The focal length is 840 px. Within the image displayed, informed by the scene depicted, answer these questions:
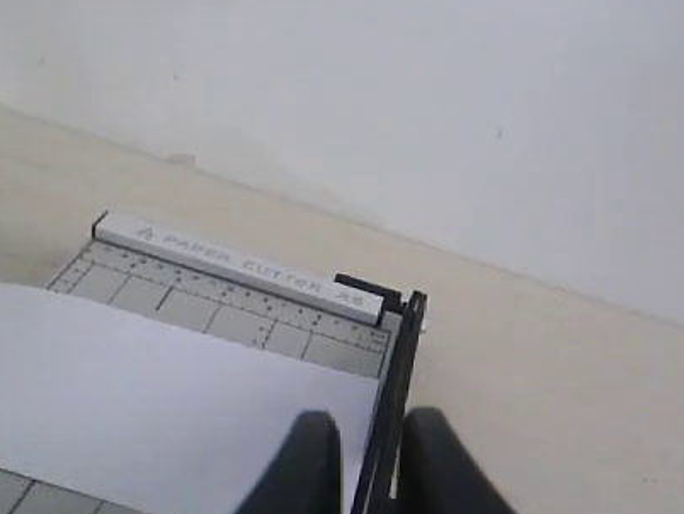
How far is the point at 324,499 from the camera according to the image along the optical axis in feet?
0.302

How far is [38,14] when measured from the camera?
589 millimetres

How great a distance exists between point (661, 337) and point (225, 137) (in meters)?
0.334

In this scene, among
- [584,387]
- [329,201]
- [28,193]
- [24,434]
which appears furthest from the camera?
[329,201]

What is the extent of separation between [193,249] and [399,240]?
0.180 m

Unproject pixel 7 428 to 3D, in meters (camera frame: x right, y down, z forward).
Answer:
(-0.136, 0.070, 0.351)

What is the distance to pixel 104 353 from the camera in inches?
15.61

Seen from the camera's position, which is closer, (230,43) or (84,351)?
(84,351)

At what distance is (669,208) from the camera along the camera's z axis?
0.535 metres

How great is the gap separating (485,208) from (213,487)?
0.985 ft

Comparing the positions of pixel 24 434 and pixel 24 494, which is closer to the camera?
pixel 24 494

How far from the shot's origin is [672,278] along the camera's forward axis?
56.3 centimetres

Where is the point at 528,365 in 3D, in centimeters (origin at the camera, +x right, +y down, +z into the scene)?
(11.5, 6.7, 51.4)

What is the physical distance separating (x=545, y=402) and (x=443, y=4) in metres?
0.246

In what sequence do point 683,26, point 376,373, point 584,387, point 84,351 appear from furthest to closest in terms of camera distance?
point 584,387
point 683,26
point 376,373
point 84,351

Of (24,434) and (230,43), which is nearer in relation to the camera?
(24,434)

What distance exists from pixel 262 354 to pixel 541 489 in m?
0.161

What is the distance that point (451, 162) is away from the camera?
22.11 inches

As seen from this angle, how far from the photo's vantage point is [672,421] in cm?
49.8

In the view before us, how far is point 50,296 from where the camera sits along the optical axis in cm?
42.1

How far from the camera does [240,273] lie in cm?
45.9

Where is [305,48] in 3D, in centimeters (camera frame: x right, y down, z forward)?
(-2.4, -13.6, 54.6)

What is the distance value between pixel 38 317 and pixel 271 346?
0.365 ft
